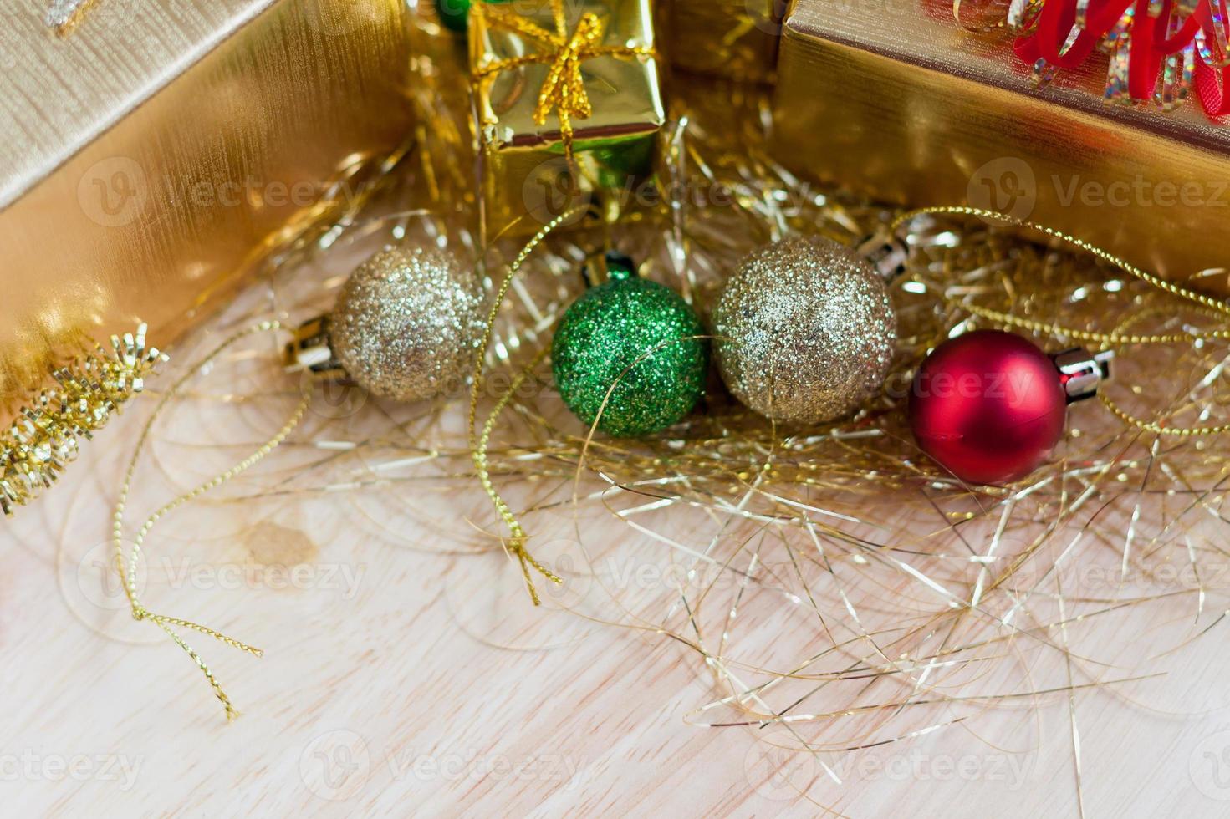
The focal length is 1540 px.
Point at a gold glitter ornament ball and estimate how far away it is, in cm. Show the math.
Location: (804, 331)
Edges: (778, 419), (832, 242)
Apparent size = sqrt((832 - 778)^2 + (419 - 242)^2) = 185 px
Physical size ≈ 3.4 cm
Depth = focal length * physical size / apparent size = 1540 * 3.4 / 185 = 28.3 cm
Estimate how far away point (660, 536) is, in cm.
29.8
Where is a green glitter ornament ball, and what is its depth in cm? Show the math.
Location: (620, 348)
Edges: (609, 261), (647, 434)
Apparent size = sqrt((647 - 609)^2 + (434 - 261)^2) = 177 px
Physical size ≈ 3.3 cm
Depth = focal length * physical size / apparent size = 1540 * 3.3 / 177 = 28.7 cm
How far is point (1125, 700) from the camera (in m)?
0.28
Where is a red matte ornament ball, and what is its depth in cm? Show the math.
Location: (987, 406)
Edges: (911, 396), (1065, 417)
Apparent size = sqrt((1065 - 911)^2 + (417 - 396)^2) = 155 px
Physical size ≈ 2.9 cm
Depth = focal length * physical size / apparent size = 1540 * 2.9 / 155 = 28.8 cm
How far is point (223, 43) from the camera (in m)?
0.28
